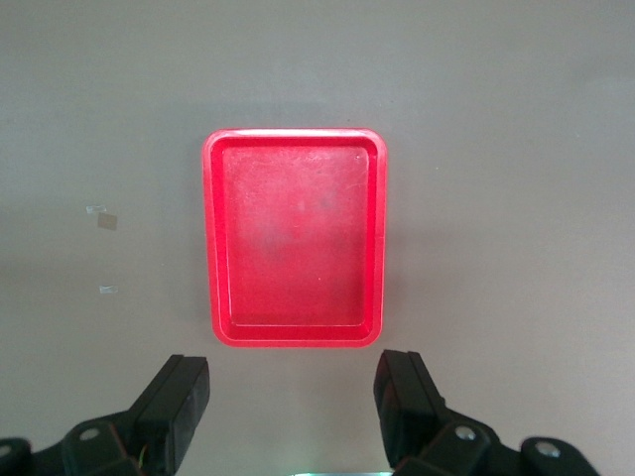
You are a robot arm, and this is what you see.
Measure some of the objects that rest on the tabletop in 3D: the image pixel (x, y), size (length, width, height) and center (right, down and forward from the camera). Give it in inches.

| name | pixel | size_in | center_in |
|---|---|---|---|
| red plastic tray | [295, 218] | [13.0, 10.3, 1.1] | [-1.3, 0.3, 23.1] |

